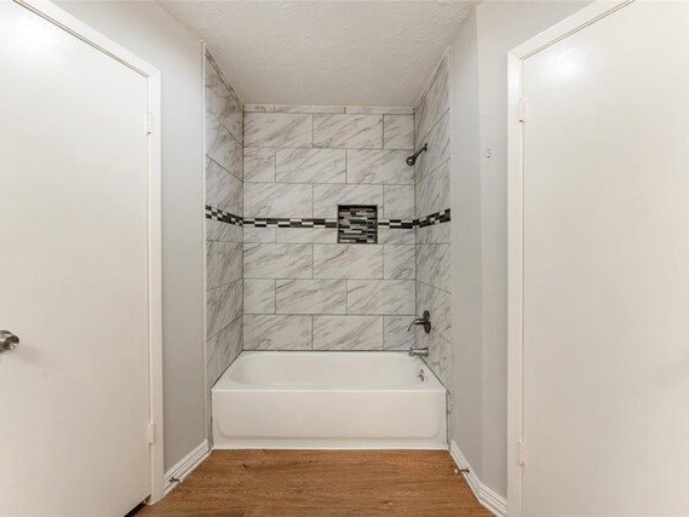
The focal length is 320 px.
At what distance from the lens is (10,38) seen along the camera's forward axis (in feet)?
3.23

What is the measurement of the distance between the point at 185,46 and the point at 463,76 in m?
1.52

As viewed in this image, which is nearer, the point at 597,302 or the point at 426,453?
the point at 597,302

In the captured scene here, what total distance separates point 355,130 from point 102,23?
184cm

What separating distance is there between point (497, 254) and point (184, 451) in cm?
191

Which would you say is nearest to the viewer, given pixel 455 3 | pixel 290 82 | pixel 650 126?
pixel 650 126

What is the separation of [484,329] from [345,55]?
1.80 m

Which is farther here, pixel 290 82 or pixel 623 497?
pixel 290 82

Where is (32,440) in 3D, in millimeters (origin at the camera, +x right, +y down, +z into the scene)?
(-1053, 611, 1048)

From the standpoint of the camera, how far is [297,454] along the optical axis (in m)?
1.94

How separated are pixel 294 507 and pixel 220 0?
2.48 meters

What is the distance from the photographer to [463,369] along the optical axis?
1.78 metres

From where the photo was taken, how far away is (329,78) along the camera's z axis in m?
2.30

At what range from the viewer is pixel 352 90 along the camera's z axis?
248 centimetres

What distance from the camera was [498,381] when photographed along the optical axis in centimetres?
152

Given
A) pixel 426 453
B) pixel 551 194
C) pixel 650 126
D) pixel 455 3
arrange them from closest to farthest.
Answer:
pixel 650 126 < pixel 551 194 < pixel 455 3 < pixel 426 453

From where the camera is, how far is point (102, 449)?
129 centimetres

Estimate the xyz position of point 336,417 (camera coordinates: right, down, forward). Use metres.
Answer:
(-0.06, 0.99, 2.01)

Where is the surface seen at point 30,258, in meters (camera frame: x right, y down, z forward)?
(-1.06, 0.00, 1.05)

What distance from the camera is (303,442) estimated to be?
2.01 meters

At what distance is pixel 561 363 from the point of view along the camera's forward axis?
127cm

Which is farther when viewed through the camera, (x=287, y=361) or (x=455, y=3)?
(x=287, y=361)

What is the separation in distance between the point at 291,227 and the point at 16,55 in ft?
6.19
